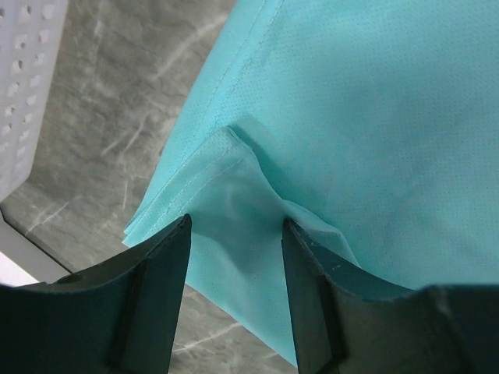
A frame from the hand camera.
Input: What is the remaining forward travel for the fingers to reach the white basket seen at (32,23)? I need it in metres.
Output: 0.039 metres along the approach axis.
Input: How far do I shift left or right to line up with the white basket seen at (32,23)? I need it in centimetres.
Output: Should be 7.7 centimetres to the left.
